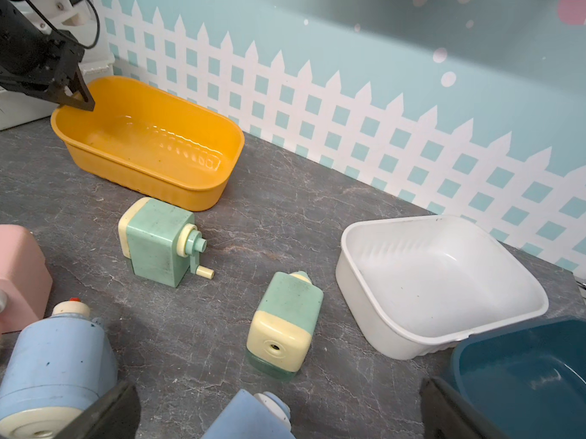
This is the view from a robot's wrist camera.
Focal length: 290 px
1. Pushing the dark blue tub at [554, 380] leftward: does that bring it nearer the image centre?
yes
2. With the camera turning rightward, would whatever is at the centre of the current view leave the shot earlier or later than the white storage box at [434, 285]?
earlier
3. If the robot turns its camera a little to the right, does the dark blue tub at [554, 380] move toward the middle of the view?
yes
